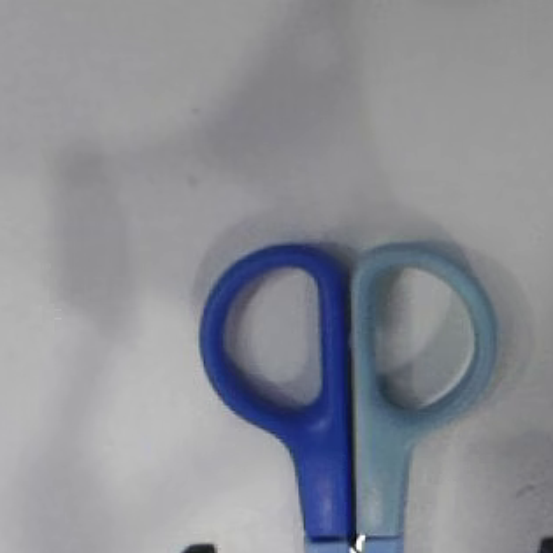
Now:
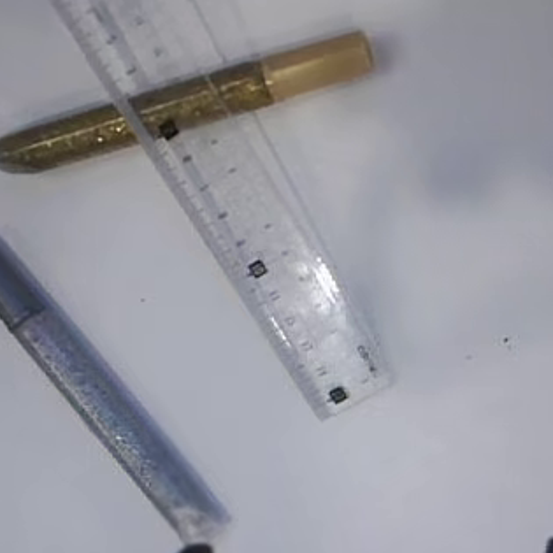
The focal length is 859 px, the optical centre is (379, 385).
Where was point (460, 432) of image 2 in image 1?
out of view
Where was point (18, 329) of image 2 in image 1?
out of view
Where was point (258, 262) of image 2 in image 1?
out of view
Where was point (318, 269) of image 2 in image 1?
out of view
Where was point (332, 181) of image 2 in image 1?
out of view
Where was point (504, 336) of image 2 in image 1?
out of view
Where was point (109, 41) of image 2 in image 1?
out of view
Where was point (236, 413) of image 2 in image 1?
out of view
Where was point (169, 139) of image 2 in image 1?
out of view
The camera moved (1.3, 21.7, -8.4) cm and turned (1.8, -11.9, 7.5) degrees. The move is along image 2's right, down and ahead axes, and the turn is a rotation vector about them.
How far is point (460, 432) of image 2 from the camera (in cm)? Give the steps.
In image 1: out of view, so can't triangulate
Estimated depth ~ 28.9 cm
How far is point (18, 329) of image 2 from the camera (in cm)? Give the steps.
In image 1: out of view, so can't triangulate
Estimated depth ~ 29.3 cm
